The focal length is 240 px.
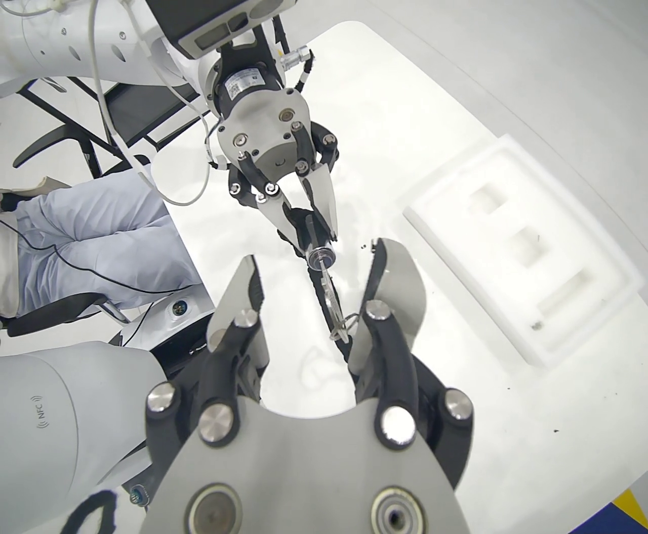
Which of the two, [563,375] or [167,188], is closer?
[563,375]

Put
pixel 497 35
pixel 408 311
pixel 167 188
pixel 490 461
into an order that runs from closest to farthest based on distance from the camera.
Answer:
1. pixel 408 311
2. pixel 490 461
3. pixel 167 188
4. pixel 497 35

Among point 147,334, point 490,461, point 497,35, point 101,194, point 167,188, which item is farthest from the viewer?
point 497,35

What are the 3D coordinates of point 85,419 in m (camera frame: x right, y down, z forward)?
(-0.294, 0.211, 0.282)

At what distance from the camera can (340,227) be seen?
44.2cm

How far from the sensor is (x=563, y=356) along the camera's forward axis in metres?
0.304

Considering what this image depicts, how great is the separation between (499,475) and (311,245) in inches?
17.77

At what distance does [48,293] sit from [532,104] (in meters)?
1.875

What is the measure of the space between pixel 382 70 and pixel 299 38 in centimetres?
125.6

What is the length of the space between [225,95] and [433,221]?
0.324 metres

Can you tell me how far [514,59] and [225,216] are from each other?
1552 millimetres

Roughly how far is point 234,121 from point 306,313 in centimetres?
31.6

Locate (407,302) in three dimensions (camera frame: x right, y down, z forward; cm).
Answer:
(3.5, 1.8, 9.3)

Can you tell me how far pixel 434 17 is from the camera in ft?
3.946

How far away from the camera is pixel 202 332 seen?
2.464 ft

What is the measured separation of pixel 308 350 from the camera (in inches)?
16.08

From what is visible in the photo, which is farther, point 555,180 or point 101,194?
point 101,194

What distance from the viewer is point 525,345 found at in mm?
325

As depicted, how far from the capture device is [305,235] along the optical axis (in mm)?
174

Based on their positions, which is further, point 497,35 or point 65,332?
point 65,332

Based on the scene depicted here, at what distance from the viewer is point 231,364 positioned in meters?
0.074

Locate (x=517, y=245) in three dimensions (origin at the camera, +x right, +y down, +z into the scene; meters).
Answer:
(0.304, -0.016, 0.351)

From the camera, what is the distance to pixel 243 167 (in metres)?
0.177
